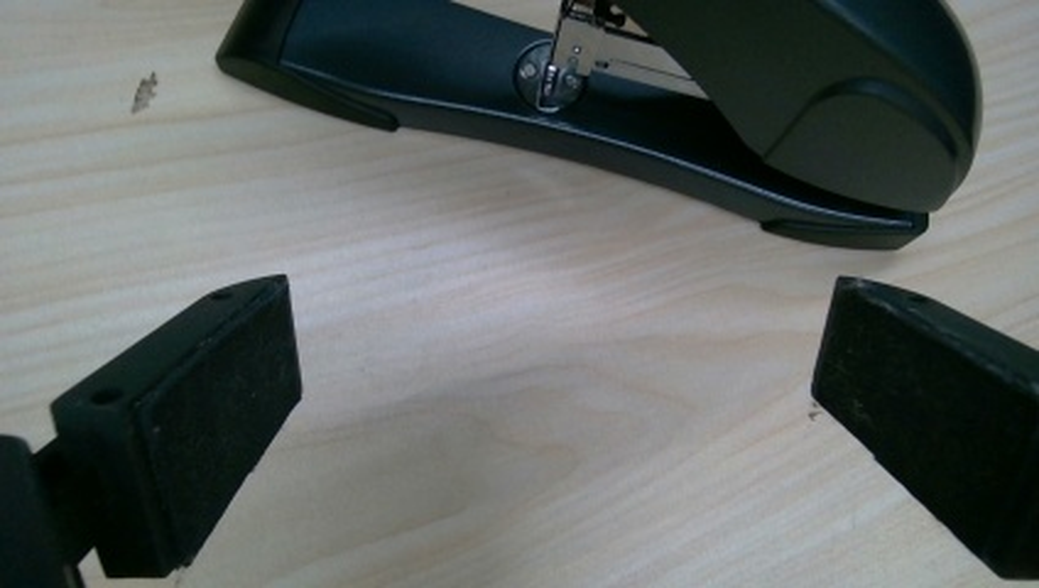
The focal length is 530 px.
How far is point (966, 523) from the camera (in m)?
0.068
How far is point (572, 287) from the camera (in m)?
0.167
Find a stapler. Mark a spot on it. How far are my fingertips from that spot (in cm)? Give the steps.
Where the fingertips would meet: at (567, 303), depth ≈ 11.2 cm
Stapler: at (787, 109), depth ≈ 14.4 cm
Ahead = object depth - fingertip depth = 14.4 - 11.2 = 3.2 cm
Right of the fingertips ≈ 6.3 cm
Down from the fingertips ≈ -5.2 cm
Distance = √(ahead² + right² + down²) = √(3.2² + 6.3² + (-5.2)²) = 8.8 cm
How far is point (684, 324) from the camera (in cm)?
16.8
